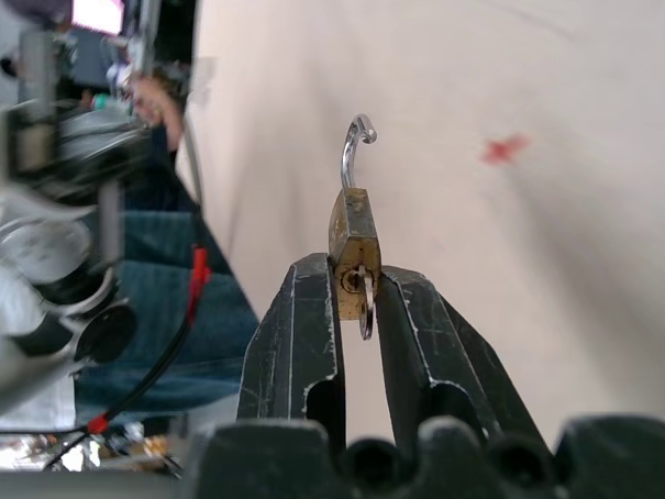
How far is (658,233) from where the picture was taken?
101 mm

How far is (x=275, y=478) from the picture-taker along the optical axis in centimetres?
5.0

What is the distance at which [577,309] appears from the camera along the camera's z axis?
0.117m

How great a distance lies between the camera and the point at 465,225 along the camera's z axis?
152mm

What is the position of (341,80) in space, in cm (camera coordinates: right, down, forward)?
(0.5, -8.8, 22.5)

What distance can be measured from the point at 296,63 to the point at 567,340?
22.6 cm

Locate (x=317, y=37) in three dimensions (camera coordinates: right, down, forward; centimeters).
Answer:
(-0.9, -12.2, 24.8)

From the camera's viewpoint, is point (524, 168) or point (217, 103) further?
point (217, 103)

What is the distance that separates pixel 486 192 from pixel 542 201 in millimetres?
21

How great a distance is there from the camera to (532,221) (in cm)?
13.0

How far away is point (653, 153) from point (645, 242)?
0.021 meters

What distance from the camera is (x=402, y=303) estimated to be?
79 mm

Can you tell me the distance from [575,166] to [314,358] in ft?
0.318

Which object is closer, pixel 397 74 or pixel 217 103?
pixel 397 74

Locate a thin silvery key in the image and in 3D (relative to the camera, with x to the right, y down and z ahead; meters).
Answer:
(365,311), at (0.007, 0.014, 0.095)

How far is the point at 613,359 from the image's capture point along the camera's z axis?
0.358 feet

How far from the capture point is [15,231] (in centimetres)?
28.8

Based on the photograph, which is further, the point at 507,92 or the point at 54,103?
the point at 54,103

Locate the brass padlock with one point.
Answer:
(352, 241)
